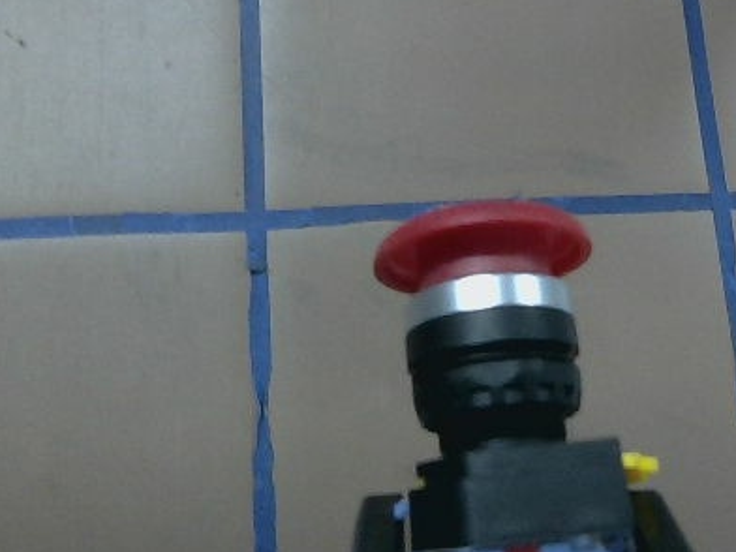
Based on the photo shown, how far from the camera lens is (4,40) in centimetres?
43.8

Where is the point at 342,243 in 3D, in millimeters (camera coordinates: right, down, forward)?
(-12, -16, 431)

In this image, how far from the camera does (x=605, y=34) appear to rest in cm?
45.8

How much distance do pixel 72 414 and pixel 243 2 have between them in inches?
8.52

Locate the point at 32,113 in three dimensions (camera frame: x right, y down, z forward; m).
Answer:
(-0.161, -0.079, 0.433)

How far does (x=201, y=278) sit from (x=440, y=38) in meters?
0.173

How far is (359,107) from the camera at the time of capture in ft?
1.453

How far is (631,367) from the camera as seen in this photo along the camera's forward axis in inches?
16.87

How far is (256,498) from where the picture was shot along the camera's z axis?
0.409 metres

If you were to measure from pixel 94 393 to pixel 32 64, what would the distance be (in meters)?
0.163

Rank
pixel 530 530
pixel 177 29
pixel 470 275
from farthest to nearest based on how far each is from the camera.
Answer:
pixel 177 29 > pixel 470 275 > pixel 530 530

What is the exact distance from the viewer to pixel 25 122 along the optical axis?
1.417ft

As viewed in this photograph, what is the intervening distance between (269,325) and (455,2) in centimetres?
19.5

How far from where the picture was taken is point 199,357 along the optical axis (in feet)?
1.371

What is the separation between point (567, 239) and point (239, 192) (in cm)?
29.2

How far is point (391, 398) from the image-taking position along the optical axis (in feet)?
1.374

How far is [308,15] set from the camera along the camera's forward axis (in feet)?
1.476

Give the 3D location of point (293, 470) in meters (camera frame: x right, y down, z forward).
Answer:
(-0.034, 0.089, 0.412)

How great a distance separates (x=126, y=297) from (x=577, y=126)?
9.45 inches

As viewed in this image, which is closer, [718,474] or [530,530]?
[530,530]

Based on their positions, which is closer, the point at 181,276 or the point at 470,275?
the point at 470,275

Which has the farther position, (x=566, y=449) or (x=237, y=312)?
(x=237, y=312)

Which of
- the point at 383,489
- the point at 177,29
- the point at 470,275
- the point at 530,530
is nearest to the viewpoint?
the point at 530,530
